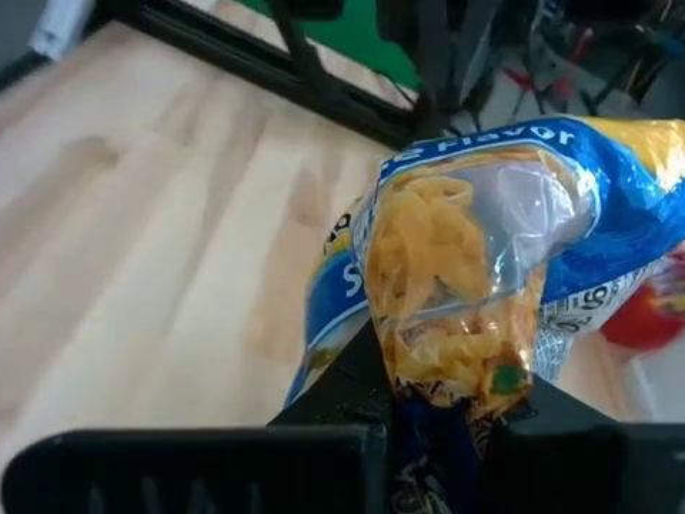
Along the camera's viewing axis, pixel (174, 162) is 40.0cm out.
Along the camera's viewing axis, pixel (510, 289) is 7.1cm out.
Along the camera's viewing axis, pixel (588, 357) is 45.1cm out.
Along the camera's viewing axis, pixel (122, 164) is 37.4cm out.
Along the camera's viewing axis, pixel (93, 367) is 26.9cm out.
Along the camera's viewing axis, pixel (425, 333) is 7.0cm out.
